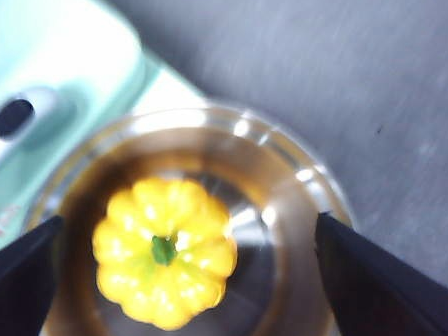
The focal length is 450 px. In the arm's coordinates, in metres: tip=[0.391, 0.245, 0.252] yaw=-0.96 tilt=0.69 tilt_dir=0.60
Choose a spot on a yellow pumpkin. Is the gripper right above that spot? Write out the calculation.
Yellow pumpkin: at (163, 252)
Where the gripper would land: (186, 249)
Error right in the image ~ -0.012 m
Error up in the image ~ -0.001 m
Image right, in the arm's axes = (cos(yaw), sin(yaw)) = (cos(-0.96), sin(-0.96)) = (0.574, -0.819)
Image up, in the arm's axes = (-sin(yaw), cos(yaw)) = (0.819, 0.574)
Move = error right * image right + error up * image up = -0.012 * (0.574, -0.819) + (-0.001) * (0.819, 0.574) = (-0.008, 0.009) m
Goal = tip + move = (0.391, 0.245) + (-0.008, 0.009) = (0.383, 0.254) m
Length of the move = sqrt((-0.008)**2 + 0.009**2) = 0.012 m
Lined up (within 0.02 m)? 0.012 < 0.02, so yes
